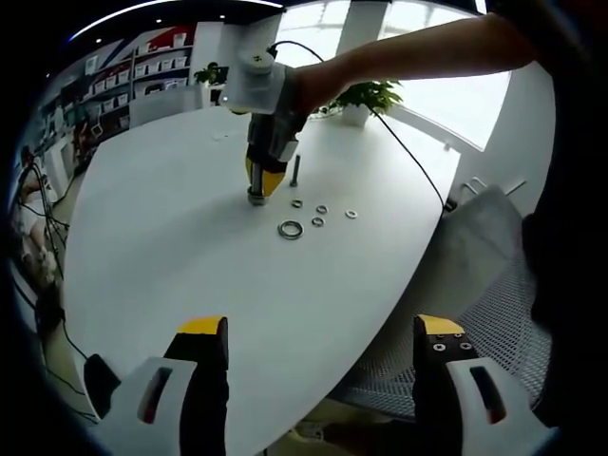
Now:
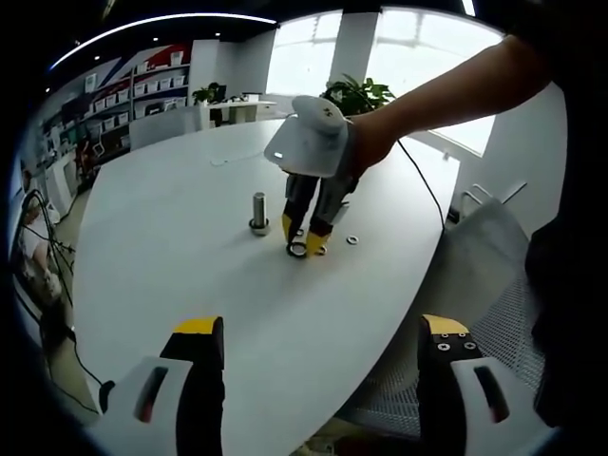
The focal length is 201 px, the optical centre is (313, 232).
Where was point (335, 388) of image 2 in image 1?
[328, 367]
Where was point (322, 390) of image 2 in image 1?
[314, 370]
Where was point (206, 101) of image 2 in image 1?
[207, 82]
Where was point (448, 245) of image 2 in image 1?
[445, 233]
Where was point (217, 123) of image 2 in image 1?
[217, 103]
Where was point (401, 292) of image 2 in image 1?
[397, 272]
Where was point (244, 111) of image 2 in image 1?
hidden
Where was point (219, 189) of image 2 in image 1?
[217, 164]
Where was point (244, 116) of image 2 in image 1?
hidden
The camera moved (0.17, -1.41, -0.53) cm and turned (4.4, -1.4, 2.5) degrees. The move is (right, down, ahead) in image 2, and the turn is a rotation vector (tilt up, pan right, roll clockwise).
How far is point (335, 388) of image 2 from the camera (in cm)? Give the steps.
Same point in image 1: (328, 367)
Lens distortion: too large to triangulate
Estimated depth ≈ 15.5 cm
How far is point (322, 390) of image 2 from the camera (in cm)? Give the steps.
Same point in image 1: (314, 370)
Lens distortion: too large to triangulate
Estimated depth ≈ 15.1 cm
